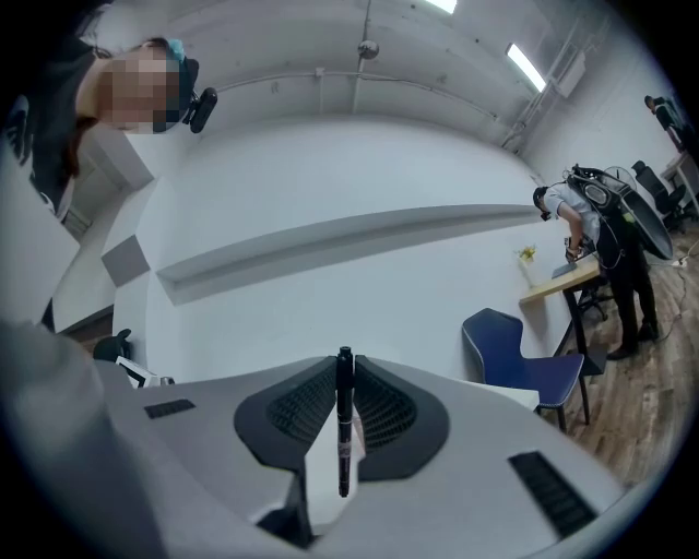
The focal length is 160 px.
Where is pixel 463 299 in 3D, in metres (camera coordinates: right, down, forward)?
(0.696, 0.145, 0.887)

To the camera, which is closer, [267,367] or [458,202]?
[267,367]

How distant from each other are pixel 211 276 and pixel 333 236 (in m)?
0.742

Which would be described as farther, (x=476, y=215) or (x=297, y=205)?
(x=476, y=215)

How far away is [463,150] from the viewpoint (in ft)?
4.870

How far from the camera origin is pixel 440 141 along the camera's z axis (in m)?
1.454

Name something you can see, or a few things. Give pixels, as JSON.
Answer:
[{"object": "black marker", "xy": [344, 420]}]

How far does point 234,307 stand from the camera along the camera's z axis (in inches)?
28.70

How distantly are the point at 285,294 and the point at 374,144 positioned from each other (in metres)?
1.363

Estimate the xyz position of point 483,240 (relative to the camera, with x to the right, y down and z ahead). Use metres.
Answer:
(1.088, -0.287, 1.114)

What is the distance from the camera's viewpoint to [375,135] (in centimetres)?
125.1

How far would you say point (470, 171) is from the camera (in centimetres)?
124.1

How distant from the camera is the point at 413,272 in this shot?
3.007 ft

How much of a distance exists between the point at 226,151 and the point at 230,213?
867 millimetres

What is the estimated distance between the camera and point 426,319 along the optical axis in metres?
0.816

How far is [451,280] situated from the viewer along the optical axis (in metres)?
0.929

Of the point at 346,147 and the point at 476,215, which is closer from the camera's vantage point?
the point at 346,147

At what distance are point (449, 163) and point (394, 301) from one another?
1.441 meters
